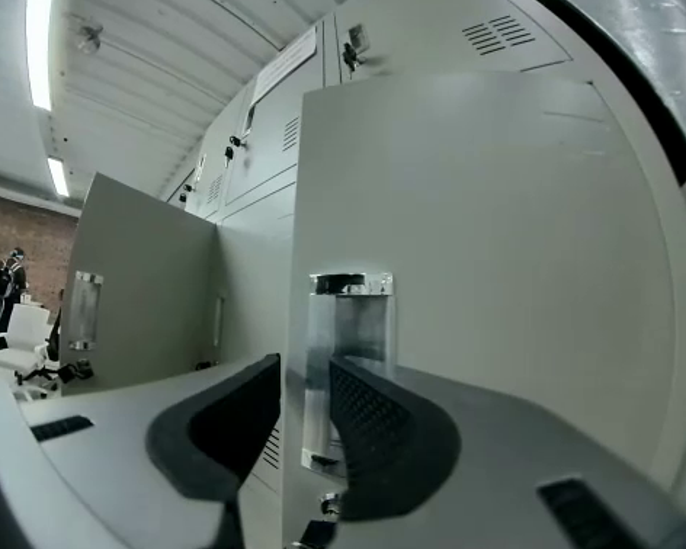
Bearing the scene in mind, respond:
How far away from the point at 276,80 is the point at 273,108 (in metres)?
0.106

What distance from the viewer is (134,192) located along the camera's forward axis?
9.33 inches

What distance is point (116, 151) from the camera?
160.4 centimetres

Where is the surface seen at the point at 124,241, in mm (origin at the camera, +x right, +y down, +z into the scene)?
(-327, -42, 230)

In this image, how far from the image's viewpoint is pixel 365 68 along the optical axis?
0.762ft

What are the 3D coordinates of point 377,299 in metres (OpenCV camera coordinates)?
(0.019, 0.014, 0.124)

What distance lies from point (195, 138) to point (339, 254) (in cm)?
276.3

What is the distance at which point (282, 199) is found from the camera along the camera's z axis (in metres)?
0.289

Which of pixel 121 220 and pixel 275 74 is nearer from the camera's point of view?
pixel 121 220

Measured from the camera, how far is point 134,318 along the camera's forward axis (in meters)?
0.247

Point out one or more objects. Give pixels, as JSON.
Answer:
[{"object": "clear recessed handle", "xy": [350, 326]}]

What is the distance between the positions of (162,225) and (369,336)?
38.3cm

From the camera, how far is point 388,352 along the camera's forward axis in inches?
4.72

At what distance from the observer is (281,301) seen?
0.867 ft

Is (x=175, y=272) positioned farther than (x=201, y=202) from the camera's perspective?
No

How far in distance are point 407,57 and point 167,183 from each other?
383.5cm

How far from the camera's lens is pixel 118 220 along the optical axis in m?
0.218

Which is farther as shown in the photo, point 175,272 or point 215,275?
point 215,275
